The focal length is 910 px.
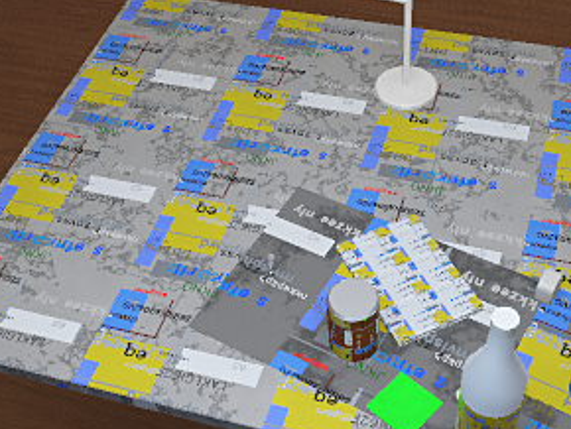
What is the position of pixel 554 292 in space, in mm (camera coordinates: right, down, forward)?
(395, 114, 1330)

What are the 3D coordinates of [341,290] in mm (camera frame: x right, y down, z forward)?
(78, 105, 1264)

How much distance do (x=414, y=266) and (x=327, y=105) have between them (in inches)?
16.32

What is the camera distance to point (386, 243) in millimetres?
1444

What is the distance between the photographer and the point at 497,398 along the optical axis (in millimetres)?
1041

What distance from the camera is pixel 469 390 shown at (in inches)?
41.65

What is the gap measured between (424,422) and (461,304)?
20.4 cm

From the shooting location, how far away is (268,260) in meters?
1.434

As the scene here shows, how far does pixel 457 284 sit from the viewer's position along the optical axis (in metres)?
1.378

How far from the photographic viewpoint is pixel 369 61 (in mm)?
1760

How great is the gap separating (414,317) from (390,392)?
0.129 meters

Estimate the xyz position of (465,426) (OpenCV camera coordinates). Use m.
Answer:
(0.224, 0.262, 1.117)

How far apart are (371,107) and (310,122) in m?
0.117

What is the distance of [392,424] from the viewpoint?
4.063ft

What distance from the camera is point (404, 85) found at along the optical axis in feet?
5.517

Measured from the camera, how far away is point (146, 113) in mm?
1712
